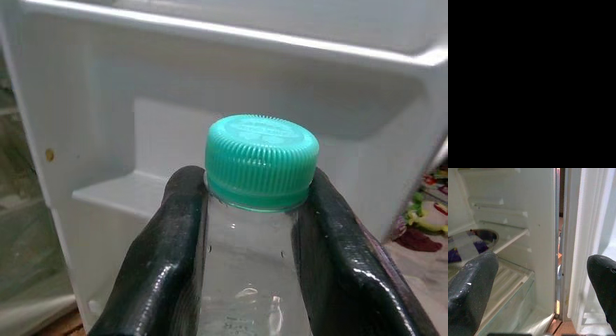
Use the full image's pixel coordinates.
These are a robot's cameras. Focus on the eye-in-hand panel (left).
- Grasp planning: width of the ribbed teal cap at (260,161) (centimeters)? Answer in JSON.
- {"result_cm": 3.0}
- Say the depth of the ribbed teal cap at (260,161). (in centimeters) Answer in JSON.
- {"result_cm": 6.7}
